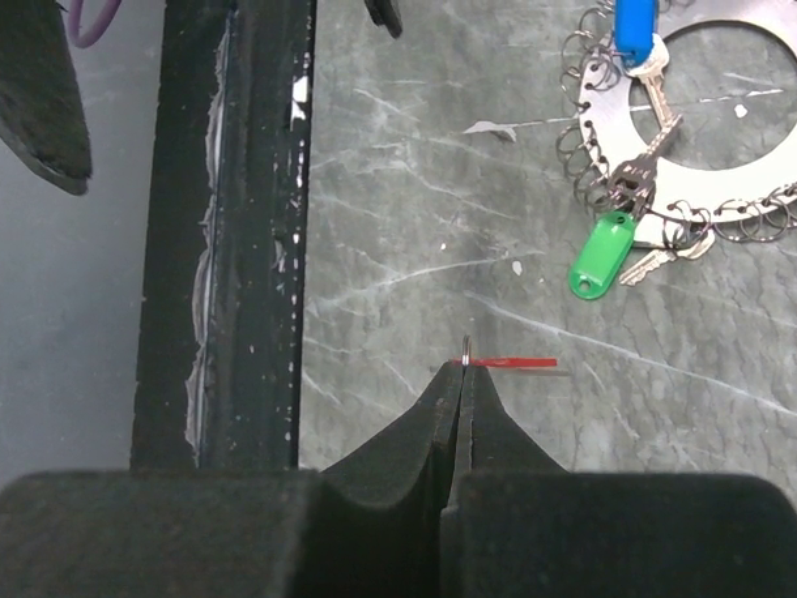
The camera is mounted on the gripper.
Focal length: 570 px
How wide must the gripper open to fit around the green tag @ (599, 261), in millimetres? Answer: roughly 23 mm
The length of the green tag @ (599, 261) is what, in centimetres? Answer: I'd guess 5 cm.
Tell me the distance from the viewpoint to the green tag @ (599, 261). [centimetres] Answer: Roughly 30 cm from the viewpoint.
